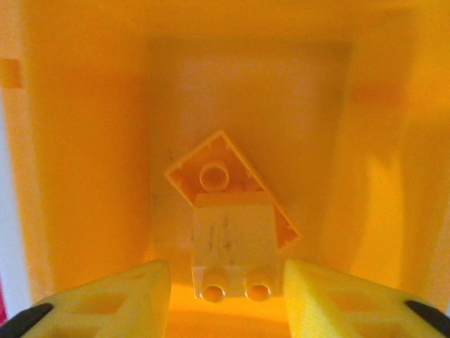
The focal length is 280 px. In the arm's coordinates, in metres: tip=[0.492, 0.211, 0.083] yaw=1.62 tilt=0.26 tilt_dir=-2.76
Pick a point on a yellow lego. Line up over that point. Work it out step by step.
Yellow lego: at (232, 243)
Where the gripper would land: (226, 273)
Error right in the picture ≈ 0.001 m
Error up in the picture ≈ 0.008 m
Picture right, in the arm's axes = (cos(yaw), sin(yaw)) = (cos(1.62), sin(1.62)) = (-0.049, 0.999)
Picture up, in the arm's axes = (-sin(yaw), cos(yaw)) = (-0.999, -0.049)
Move = error right * picture right + error up * picture up = 0.001 * (-0.049, 0.999) + 0.008 * (-0.999, -0.049) = (-0.008, 0.001) m
Target = tip + move = (0.492, 0.211) + (-0.008, 0.001) = (0.484, 0.212) m
Distance to move = sqrt((-0.008)^2 + 0.001^2) = 0.008 m
Lined up before moving (within 0.02 m)? 0.008 < 0.02, so yes
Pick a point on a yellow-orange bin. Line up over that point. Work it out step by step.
Yellow-orange bin: at (84, 141)
Where the gripper would land: (226, 273)
Error right in the picture ≈ -0.051 m
Error up in the picture ≈ 0.044 m
Picture right, in the arm's axes = (cos(yaw), sin(yaw)) = (cos(1.62), sin(1.62)) = (-0.049, 0.999)
Picture up, in the arm's axes = (-sin(yaw), cos(yaw)) = (-0.999, -0.049)
Move = error right * picture right + error up * picture up = -0.051 * (-0.049, 0.999) + 0.044 * (-0.999, -0.049) = (-0.041, -0.053) m
Target = tip + move = (0.492, 0.211) + (-0.041, -0.053) = (0.451, 0.158) m
Distance to move = sqrt((-0.041)^2 + (-0.053)^2) = 0.067 m
Lined up before moving (within 0.02 m)? 0.067 >= 0.02, so no
